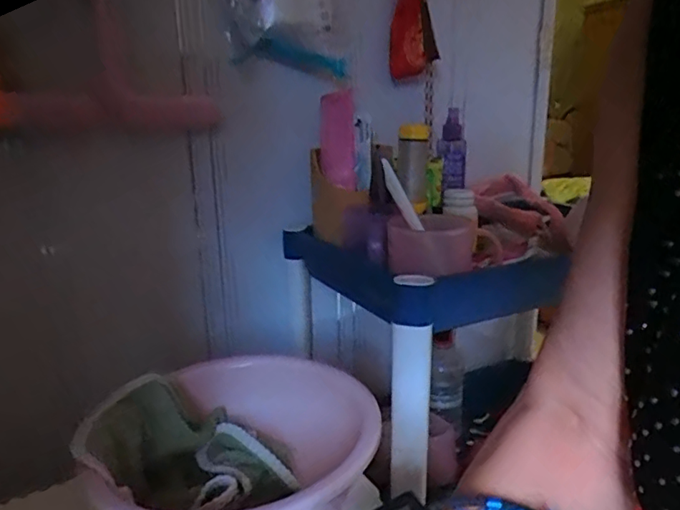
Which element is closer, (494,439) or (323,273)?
(494,439)

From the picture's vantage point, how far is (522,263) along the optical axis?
0.57 m

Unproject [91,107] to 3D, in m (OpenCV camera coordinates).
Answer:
(-0.310, -0.185, 0.672)

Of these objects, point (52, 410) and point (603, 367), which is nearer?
point (603, 367)

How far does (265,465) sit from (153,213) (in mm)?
398

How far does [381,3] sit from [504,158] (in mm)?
325

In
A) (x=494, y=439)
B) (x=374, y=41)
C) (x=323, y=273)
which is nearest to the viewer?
(x=494, y=439)

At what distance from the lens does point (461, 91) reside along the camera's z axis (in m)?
0.82

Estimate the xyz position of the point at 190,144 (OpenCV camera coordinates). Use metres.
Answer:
(-0.190, -0.141, 0.684)

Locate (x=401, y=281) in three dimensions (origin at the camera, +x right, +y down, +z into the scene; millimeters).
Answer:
(56, 24, 490)

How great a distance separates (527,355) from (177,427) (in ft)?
2.51

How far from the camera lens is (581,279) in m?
0.28

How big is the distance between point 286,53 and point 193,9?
14.9cm

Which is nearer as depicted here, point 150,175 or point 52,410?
point 150,175

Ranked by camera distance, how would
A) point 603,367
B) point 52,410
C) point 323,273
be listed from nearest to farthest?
1. point 603,367
2. point 323,273
3. point 52,410

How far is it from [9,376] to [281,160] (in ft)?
1.60

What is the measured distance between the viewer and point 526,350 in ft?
3.38

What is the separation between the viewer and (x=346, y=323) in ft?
2.67

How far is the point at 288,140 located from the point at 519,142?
40.2 cm

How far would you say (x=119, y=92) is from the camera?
0.74 m

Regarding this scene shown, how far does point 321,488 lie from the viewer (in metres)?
0.34

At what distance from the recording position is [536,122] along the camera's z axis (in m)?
0.92

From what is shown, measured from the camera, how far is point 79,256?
26.29 inches
